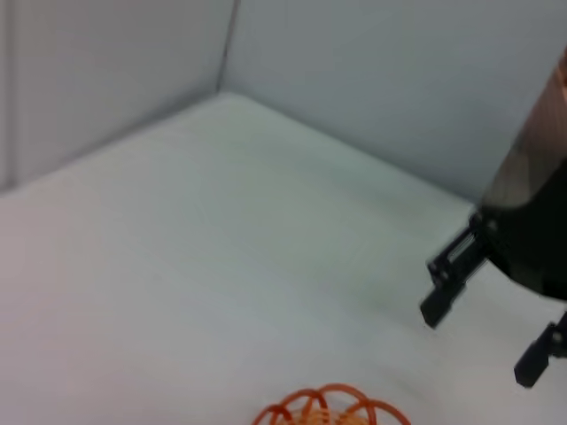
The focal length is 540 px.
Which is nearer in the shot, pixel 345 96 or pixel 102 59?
pixel 102 59

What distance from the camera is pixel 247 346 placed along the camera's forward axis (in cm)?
39.1

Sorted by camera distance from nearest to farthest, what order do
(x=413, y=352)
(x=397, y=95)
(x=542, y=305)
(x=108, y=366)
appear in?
(x=108, y=366), (x=413, y=352), (x=542, y=305), (x=397, y=95)

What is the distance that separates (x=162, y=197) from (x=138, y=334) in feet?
0.574

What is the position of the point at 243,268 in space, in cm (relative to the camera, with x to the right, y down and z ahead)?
(-3.0, 4.6, 46.3)

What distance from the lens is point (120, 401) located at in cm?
32.4

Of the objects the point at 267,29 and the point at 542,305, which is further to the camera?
the point at 267,29

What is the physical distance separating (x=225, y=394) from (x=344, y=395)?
3.35 inches

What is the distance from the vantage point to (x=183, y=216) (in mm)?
500

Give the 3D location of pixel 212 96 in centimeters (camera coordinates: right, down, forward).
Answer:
(-9.1, -16.6, 75.0)

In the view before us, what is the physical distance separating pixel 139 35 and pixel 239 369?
322 mm

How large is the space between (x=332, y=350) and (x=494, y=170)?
0.403m

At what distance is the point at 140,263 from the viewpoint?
0.429 metres

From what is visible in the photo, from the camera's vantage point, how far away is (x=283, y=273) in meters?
0.475

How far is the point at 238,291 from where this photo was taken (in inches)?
17.18

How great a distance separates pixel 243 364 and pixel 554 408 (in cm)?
26.1

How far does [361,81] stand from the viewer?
2.300 feet

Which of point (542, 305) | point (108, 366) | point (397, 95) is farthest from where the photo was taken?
point (397, 95)

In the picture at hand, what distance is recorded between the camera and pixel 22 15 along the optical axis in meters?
0.366

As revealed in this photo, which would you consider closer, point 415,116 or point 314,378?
point 314,378

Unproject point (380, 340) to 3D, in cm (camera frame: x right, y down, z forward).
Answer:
(8.4, 10.3, 44.2)

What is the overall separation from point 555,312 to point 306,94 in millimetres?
404

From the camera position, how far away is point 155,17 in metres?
0.518
